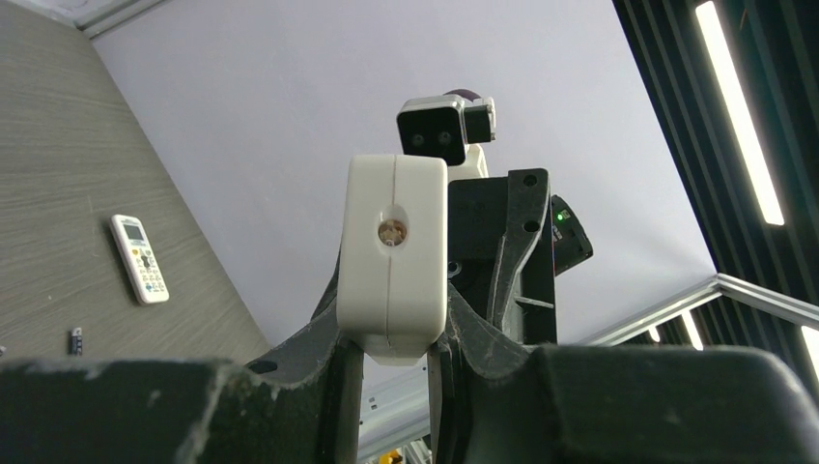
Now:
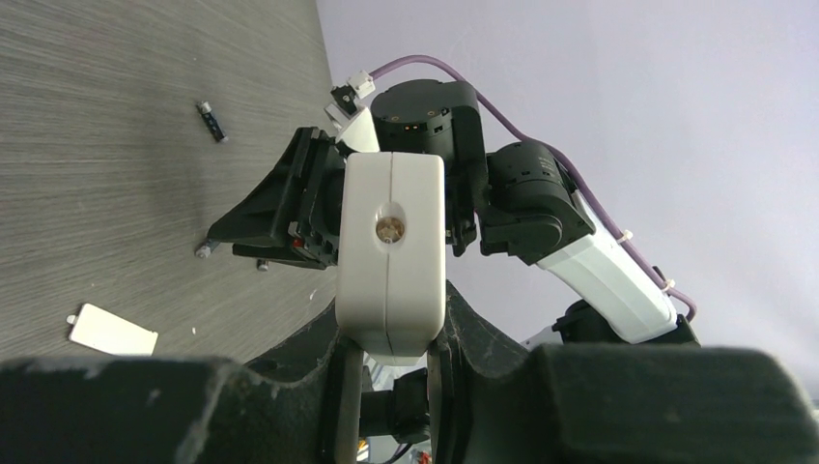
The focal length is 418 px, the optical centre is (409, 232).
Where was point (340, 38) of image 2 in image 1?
[145, 92]
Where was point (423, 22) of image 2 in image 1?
[225, 58]
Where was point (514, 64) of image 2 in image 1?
[326, 77]
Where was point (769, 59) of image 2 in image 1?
[542, 23]
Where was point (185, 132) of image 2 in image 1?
out of view
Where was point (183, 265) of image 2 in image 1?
out of view
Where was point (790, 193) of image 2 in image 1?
[595, 133]
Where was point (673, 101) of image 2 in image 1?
[478, 76]
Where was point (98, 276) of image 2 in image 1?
out of view
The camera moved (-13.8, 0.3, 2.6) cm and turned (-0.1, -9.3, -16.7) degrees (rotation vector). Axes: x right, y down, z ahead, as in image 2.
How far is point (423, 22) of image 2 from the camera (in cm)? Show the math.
In image 1: (225, 58)
Lens distortion: small
With the camera's turn undone = (225, 58) rotated by (0.1, 9.3, 16.7) degrees = (354, 31)
Parallax in x = 354 - 423 = -69 px
Pixels from centre = 354 - 409 = -55 px
Depth = (focal length * move right - pixels from centre * move ahead) / parallax = (418 * (-13.8) - (-55) * 2.6) / (-69) = (-5768.4 - (-143)) / (-69) = -5625.4 / (-69) = 81.5 cm
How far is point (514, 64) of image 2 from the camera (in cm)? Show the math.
In image 1: (326, 77)
Lens distortion: small
With the camera's turn undone = (326, 77) rotated by (0.1, 9.3, 16.7) degrees = (441, 70)
Parallax in x = 441 - 514 = -73 px
Pixels from centre = 441 - 409 = 32 px
Depth = (focal length * move right - pixels from centre * move ahead) / parallax = (418 * (-13.8) - 32 * 2.6) / (-73) = (-5768.4 - 83.2) / (-73) = -5851.6 / (-73) = 80.2 cm
